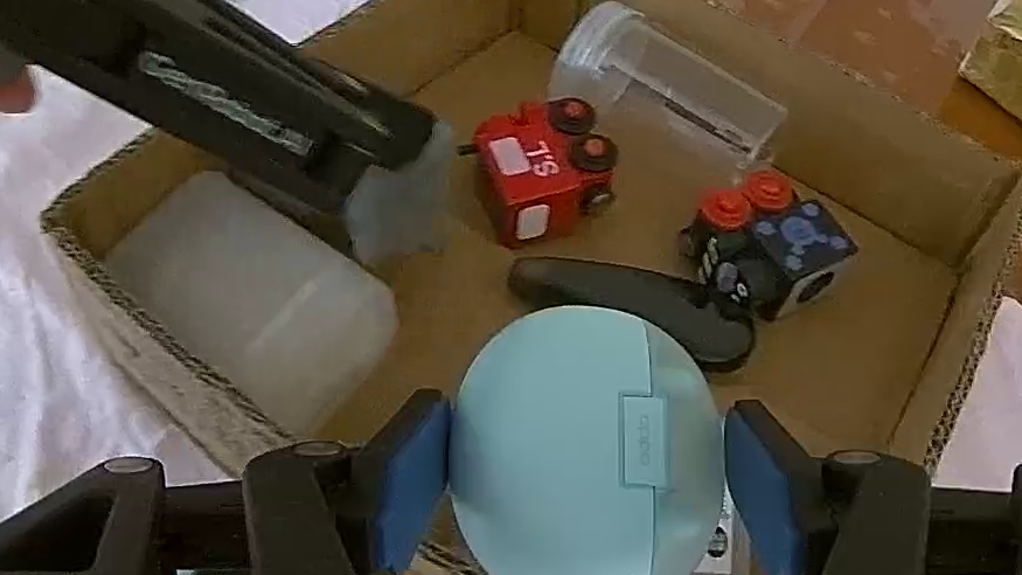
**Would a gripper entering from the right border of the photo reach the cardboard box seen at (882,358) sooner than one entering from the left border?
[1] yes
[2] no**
[1] yes

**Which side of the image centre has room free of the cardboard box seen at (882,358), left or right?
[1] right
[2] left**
[2] left

